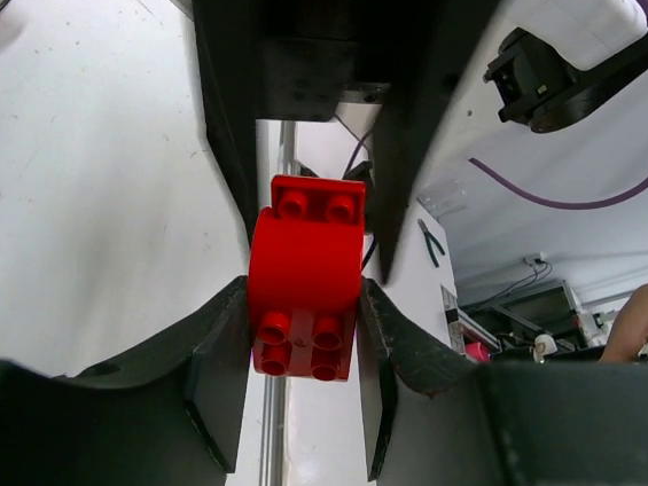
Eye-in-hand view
The camera is separated from the spot at (295, 142) by 738 millimeters.
Relative to the camera, the spot at (429, 261) sits at a depth of 1039 millimeters.
Between the spot at (467, 349) and the spot at (303, 271), the more distant from the lens is the spot at (467, 349).
The real-world distance between the spot at (467, 349) and the spot at (429, 261) is approximately 215 millimeters.
The spot at (215, 128) sits 145 millimeters from the camera.
Straight-line distance, the spot at (303, 274) to the spot at (215, 128): 57 millimeters.
The picture puts the spot at (303, 274) at a depth of 128 millimeters.
